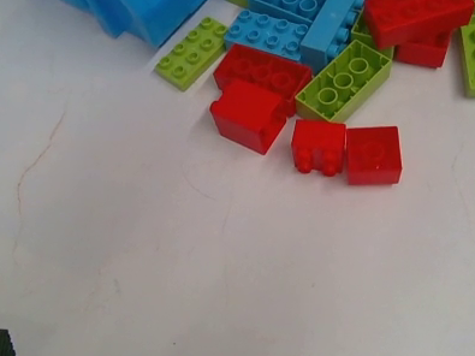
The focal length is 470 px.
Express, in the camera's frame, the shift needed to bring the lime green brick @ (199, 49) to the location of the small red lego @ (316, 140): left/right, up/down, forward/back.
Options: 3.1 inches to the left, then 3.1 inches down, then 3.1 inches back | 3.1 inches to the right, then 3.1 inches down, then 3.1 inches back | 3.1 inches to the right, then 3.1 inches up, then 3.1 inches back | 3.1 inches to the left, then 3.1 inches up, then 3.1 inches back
3.1 inches to the right, then 3.1 inches down, then 3.1 inches back
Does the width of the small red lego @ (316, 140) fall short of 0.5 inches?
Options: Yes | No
No
